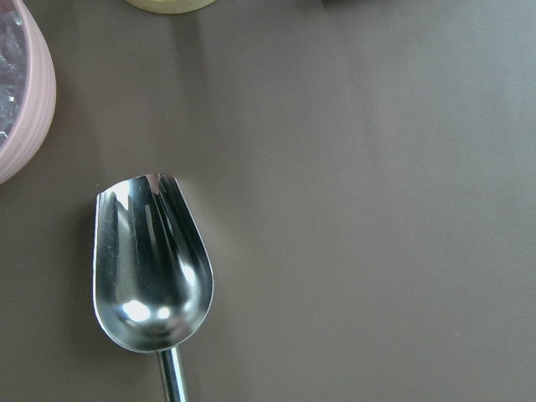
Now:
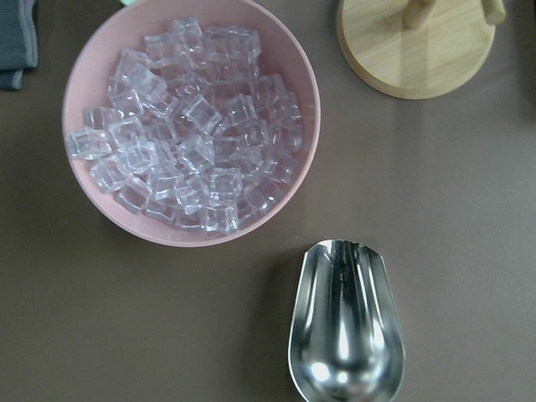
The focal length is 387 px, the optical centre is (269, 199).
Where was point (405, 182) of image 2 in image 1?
[196, 101]
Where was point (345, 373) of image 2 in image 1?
[166, 309]
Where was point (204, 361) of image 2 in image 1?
[28, 337]
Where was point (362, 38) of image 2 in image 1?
out of view
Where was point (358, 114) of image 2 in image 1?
[133, 40]
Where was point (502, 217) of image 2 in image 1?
[300, 114]
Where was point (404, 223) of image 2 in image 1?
[203, 143]
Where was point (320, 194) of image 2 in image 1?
[111, 133]
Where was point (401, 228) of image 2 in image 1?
[202, 149]
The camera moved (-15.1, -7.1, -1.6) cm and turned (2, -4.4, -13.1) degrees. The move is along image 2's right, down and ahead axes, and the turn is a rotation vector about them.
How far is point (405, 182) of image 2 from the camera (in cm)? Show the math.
Same point in image 1: (196, 101)
Lens distortion: small
Corrected for the turn = (196, 101) rotated by (-2, 4.4, 13.1) degrees = (249, 106)
Parallax in x = 249 - 405 = -156 px
Pixels from centre = 249 - 269 = -20 px
Depth = (focal length * move right - pixels from centre * move ahead) / parallax = (387 * (-15.1) - (-20) * (-1.6)) / (-156) = (-5843.7 - 32) / (-156) = -5875.7 / (-156) = 37.7 cm
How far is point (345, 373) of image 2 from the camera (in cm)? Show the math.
Same point in image 1: (166, 309)
Lens distortion: small
Corrected for the turn = (166, 309) rotated by (-2, 4.4, 13.1) degrees = (173, 299)
Parallax in x = 173 - 345 = -172 px
Pixels from centre = 173 - 269 = -96 px
Depth = (focal length * move right - pixels from centre * move ahead) / parallax = (387 * (-15.1) - (-96) * (-1.6)) / (-172) = (-5843.7 - 153.6) / (-172) = -5997.3 / (-172) = 34.9 cm
